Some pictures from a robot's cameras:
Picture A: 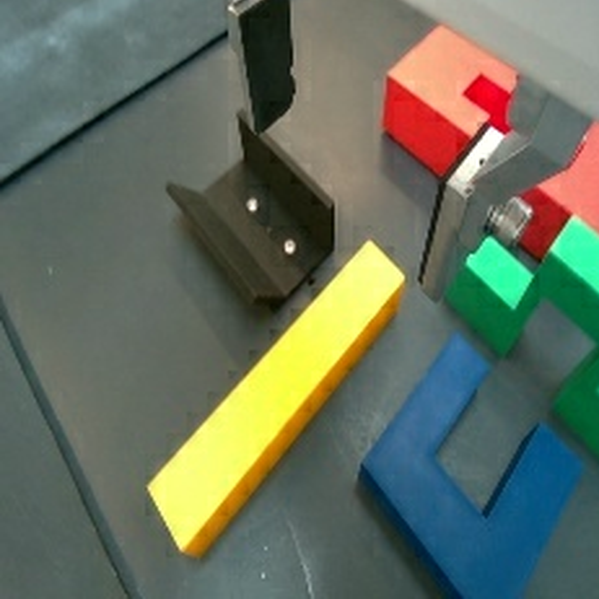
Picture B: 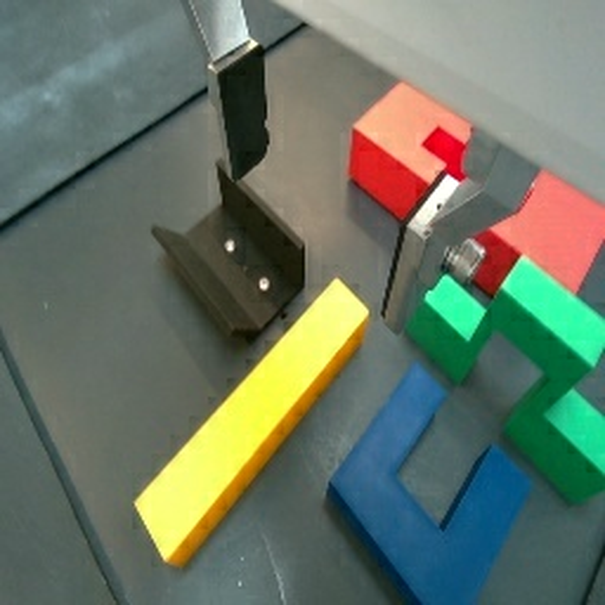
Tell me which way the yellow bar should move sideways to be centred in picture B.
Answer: right
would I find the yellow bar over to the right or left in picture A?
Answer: left
